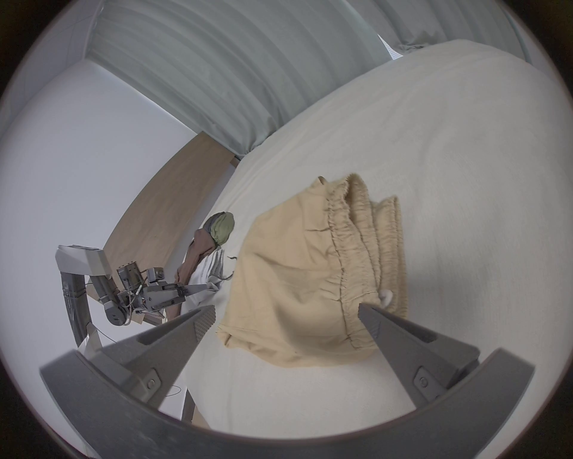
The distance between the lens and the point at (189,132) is 1125 millimetres.
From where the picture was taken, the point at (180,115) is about 1002 millimetres away.
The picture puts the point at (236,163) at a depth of 1359 millimetres.
